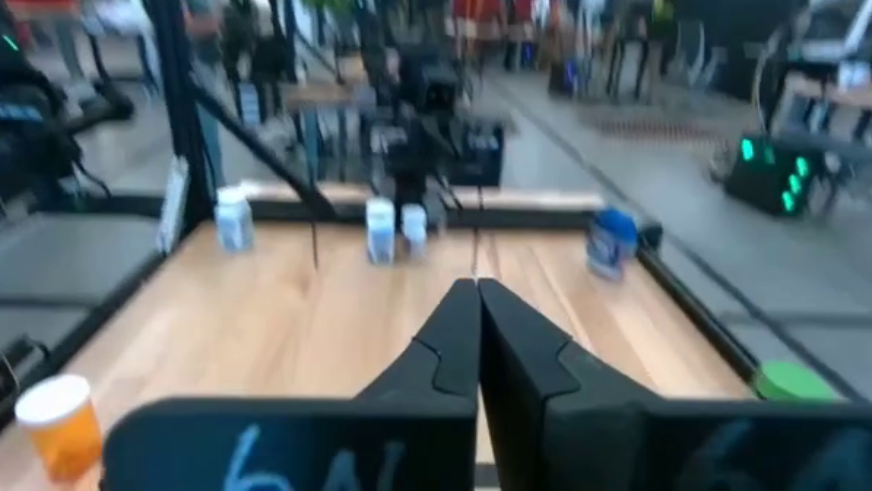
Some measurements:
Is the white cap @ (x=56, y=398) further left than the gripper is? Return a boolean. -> True
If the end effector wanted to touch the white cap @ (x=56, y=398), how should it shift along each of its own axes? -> 29.8 cm to the left, 19.5 cm down, 19.7 cm forward
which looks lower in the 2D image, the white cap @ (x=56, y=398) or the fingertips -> The white cap @ (x=56, y=398)
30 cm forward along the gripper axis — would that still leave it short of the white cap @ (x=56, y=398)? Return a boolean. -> False
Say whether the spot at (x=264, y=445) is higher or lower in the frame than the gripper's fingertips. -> Lower
